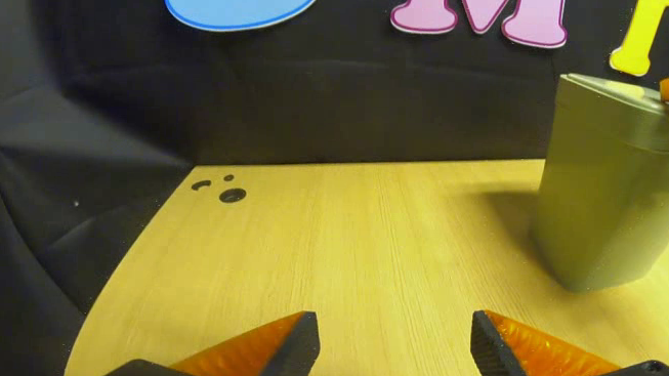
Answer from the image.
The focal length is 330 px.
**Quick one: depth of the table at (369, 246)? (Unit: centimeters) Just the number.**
48.6

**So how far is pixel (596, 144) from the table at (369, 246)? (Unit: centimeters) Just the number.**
35.2

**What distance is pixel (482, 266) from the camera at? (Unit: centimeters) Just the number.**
42.0

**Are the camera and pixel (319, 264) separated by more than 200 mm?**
yes

